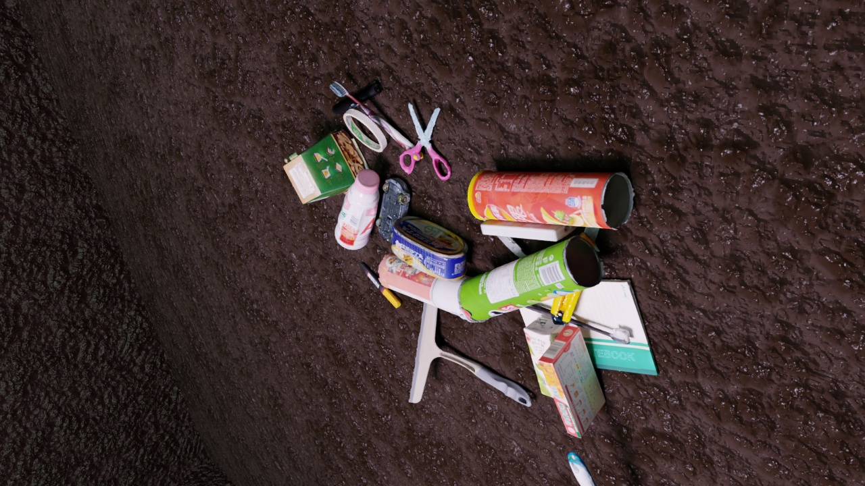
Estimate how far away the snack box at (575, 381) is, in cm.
90.0
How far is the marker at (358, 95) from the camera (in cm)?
103.4
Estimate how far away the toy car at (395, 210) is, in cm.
108.3
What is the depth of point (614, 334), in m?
0.89
